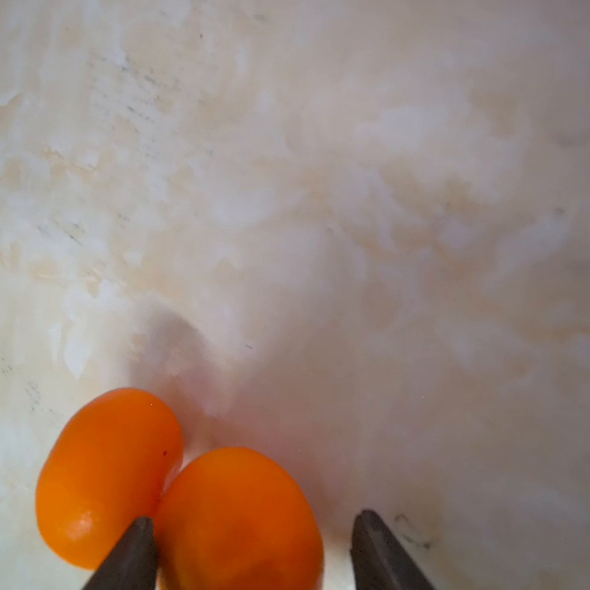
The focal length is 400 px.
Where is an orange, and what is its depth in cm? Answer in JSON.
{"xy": [116, 454], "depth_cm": 9.5}
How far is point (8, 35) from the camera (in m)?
0.16
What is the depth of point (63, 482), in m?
0.09
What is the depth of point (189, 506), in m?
0.09
